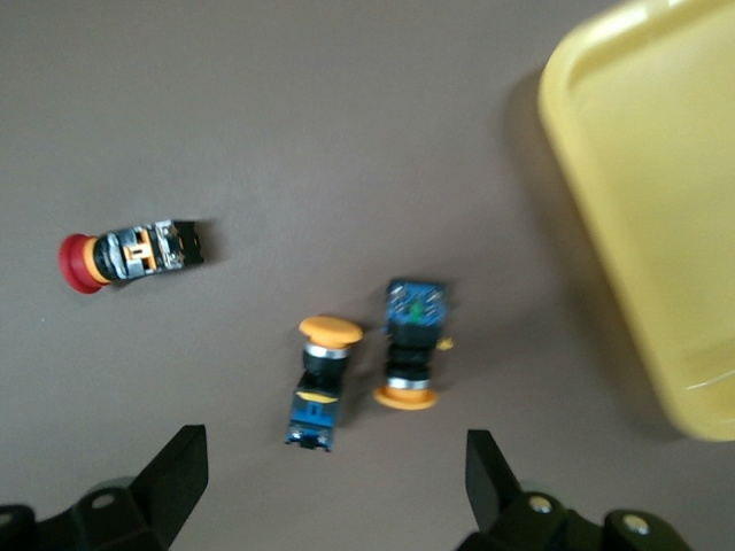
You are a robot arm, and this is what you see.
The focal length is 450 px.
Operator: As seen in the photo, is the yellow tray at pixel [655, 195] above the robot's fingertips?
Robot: yes
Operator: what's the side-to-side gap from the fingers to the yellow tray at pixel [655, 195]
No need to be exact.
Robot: right: 19 centimeters
